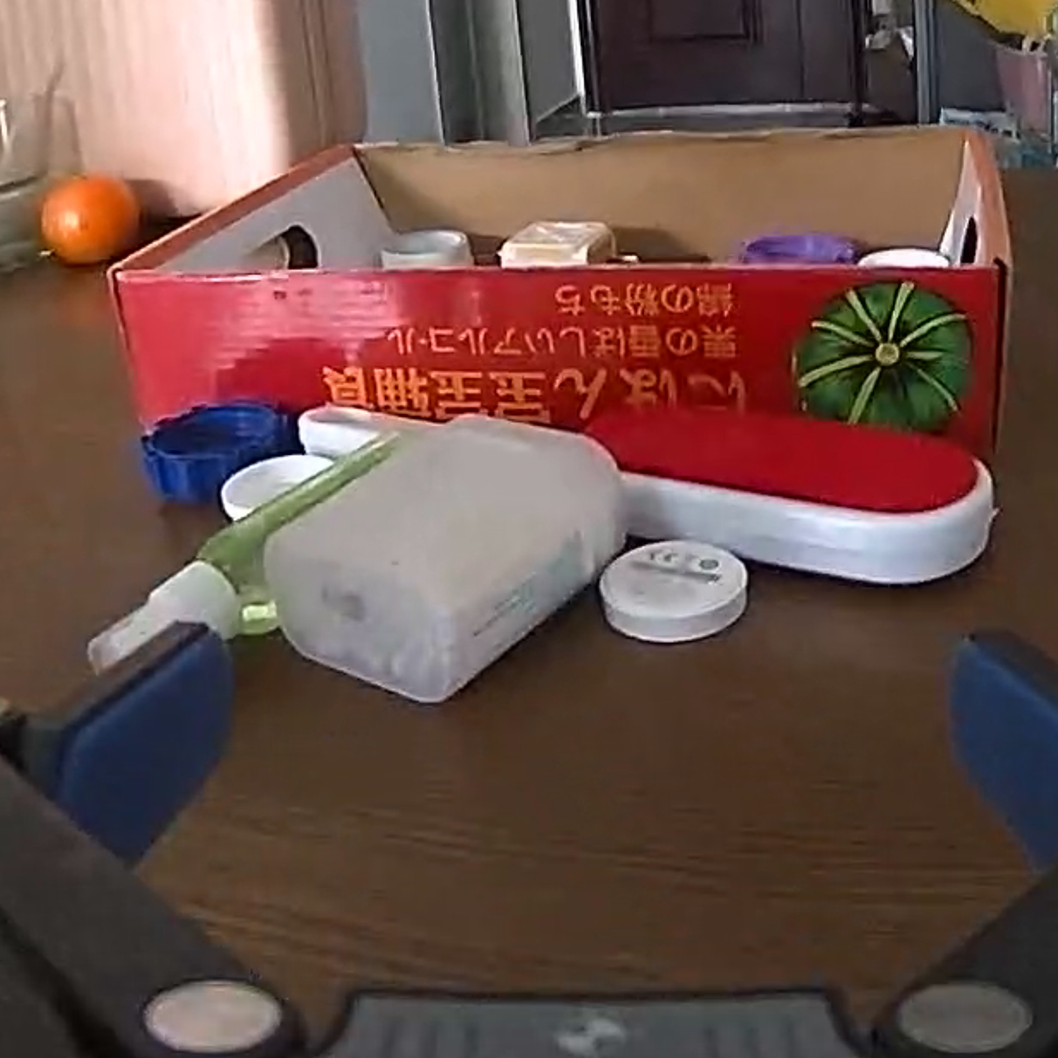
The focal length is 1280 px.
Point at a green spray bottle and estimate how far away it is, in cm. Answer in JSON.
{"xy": [267, 555], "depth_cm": 33.1}
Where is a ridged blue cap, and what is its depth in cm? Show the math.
Pixel: (201, 447)
Opposite edges: (148, 477), (295, 419)
Size in pixels = sqrt((295 - 148)**2 + (477 - 419)**2) = 158 px
Actual size ~ 5.7 cm
Distance from the camera = focal length * actual size / size in pixels = 1280 * 5.7 / 158 = 46.2 cm
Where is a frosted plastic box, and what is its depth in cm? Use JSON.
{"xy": [447, 555], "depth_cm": 31.9}
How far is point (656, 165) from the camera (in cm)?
64.0
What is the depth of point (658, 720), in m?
0.303
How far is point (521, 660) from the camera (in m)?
0.332
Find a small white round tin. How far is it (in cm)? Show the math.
Pixel: (674, 589)
Opposite edges: (601, 599), (748, 585)
Size in pixels = sqrt((748 - 601)**2 + (599 - 585)**2) = 148 px
Actual size ~ 4.0 cm
Distance from the camera = focal length * actual size / size in pixels = 1280 * 4.0 / 148 = 34.6 cm
